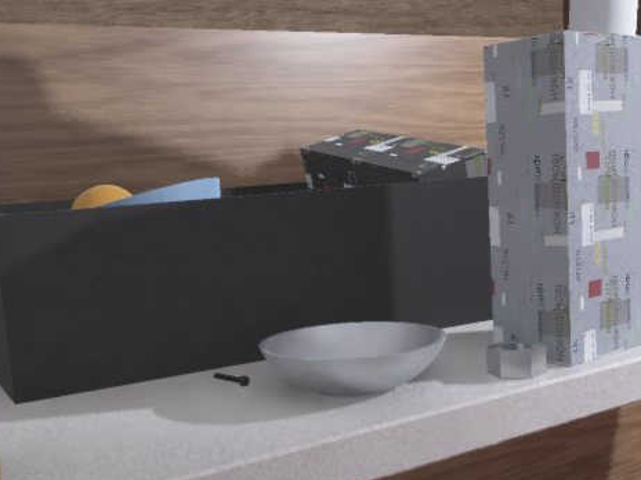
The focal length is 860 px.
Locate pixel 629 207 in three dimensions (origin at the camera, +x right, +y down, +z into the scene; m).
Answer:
(0.206, -0.021, 0.580)

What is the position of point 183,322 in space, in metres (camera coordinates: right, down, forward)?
(-0.095, 0.057, 0.596)

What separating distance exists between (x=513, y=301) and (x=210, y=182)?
299 mm

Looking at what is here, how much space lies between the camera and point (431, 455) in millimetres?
470

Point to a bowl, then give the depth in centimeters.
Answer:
(354, 345), 58.2 centimeters

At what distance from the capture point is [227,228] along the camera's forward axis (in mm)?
609

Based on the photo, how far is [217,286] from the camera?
608 mm

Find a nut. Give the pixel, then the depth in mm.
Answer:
(515, 360), 526 mm

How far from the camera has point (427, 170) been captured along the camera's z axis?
71.3cm

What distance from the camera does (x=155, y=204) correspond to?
58.4 centimetres

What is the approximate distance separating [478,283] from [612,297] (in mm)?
158

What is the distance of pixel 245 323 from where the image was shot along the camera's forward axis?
2.030ft

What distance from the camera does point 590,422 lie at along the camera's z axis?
73.03 inches

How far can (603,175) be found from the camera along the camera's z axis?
0.56 metres

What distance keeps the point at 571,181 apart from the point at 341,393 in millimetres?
194

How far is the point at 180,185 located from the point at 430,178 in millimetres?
206
